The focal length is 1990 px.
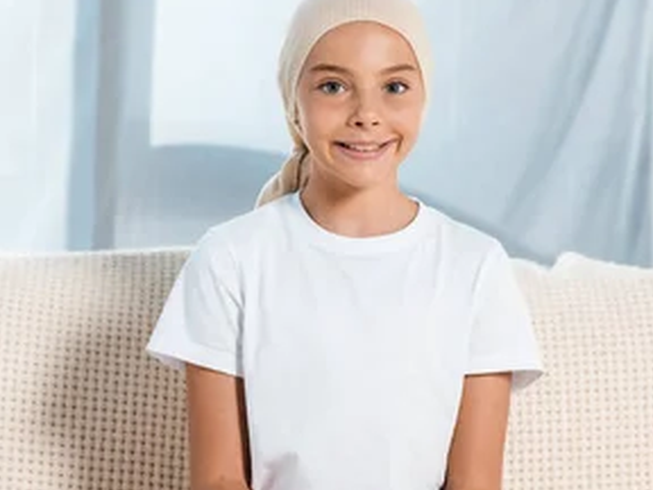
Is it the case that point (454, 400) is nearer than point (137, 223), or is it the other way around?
point (454, 400)

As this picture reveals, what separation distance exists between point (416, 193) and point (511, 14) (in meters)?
0.38

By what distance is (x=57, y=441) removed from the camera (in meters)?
2.02

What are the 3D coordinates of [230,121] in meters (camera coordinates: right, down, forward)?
(-0.17, -0.21, 3.43)

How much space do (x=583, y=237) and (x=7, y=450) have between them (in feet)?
6.53

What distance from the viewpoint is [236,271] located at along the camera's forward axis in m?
1.85

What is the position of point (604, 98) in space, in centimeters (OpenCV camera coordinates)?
(53, -28, 380)

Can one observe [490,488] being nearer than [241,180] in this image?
Yes

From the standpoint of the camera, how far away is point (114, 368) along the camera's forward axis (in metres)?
2.04

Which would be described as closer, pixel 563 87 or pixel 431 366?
pixel 431 366

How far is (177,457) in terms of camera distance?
204 centimetres

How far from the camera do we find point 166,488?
6.65 ft

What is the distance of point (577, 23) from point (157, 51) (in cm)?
85

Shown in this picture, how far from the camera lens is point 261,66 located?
346 centimetres

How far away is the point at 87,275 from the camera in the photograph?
2.09 m

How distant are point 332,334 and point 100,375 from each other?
1.08ft

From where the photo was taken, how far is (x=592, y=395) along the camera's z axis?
82.0 inches

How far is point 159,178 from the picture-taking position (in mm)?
3390

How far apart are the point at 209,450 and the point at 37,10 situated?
1.64 m

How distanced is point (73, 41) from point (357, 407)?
167 cm

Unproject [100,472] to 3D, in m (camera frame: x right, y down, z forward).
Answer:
(-0.23, 0.23, 2.02)
